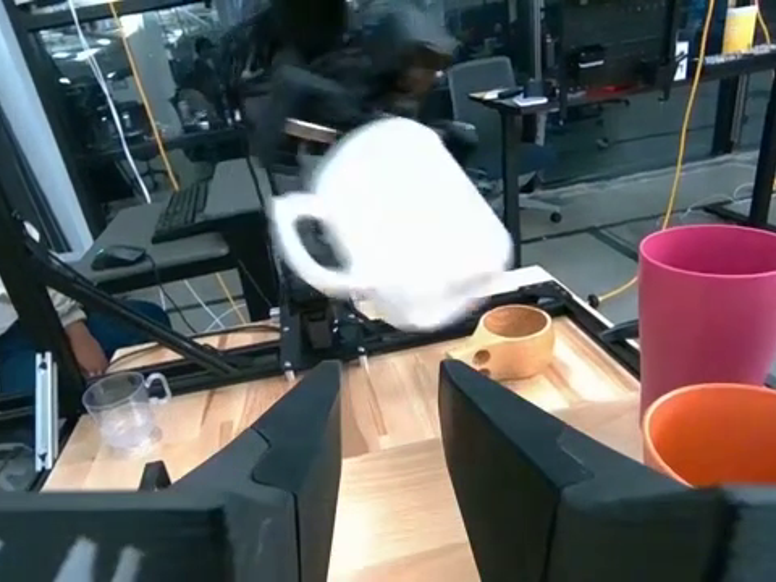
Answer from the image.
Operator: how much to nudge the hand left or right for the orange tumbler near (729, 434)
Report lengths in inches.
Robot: Approximately 6.3in to the right.
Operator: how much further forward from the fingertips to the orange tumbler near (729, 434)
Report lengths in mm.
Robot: 98mm or so.
